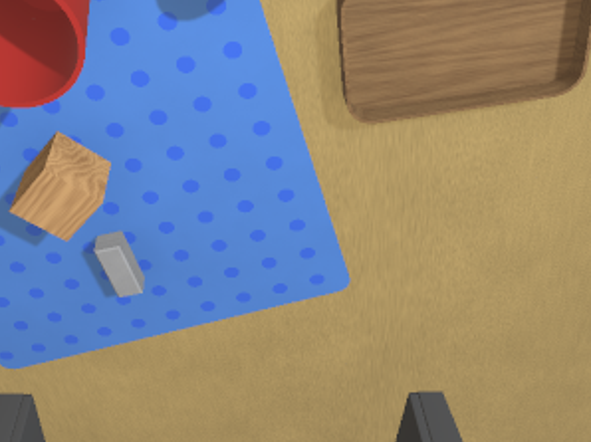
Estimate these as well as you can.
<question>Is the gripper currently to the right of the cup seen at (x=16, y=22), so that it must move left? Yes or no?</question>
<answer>Yes.</answer>
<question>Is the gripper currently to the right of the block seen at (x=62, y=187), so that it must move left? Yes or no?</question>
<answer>Yes.</answer>
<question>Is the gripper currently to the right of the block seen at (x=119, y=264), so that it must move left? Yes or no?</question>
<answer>Yes.</answer>
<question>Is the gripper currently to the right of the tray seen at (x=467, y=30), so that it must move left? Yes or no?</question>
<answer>No.</answer>
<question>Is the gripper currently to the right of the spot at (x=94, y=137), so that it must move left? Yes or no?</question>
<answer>Yes.</answer>
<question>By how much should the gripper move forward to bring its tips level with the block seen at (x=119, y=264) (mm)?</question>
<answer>255 mm.</answer>
